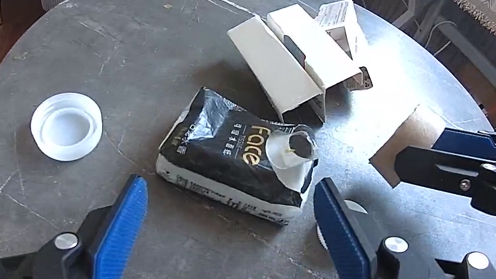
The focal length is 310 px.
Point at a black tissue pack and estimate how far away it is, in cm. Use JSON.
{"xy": [231, 166], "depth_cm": 13.9}
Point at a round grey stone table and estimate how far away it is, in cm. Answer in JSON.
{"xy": [151, 30], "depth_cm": 24.1}
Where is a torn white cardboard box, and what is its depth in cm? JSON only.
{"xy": [297, 65], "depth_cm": 18.5}
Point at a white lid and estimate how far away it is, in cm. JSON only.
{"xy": [66, 127], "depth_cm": 15.3}
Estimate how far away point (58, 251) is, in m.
0.067
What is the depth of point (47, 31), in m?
0.212
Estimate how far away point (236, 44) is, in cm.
20.5
